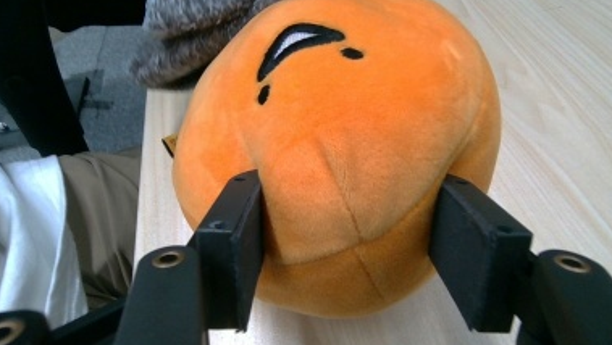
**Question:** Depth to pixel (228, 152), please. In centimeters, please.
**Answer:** From where the picture was taken, pixel (228, 152) is about 9.2 cm away.

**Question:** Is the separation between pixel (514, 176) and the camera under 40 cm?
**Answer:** yes

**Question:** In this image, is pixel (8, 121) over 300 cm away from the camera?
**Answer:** no

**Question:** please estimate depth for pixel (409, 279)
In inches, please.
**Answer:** Along the camera's viewing axis, pixel (409, 279) is 3.6 in out.

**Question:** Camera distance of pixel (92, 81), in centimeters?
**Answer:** The distance between the lens and pixel (92, 81) is 130.5 cm.

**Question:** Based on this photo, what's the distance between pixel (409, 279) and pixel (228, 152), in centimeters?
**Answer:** The estimated distance from pixel (228, 152) to pixel (409, 279) is 5.8 cm.

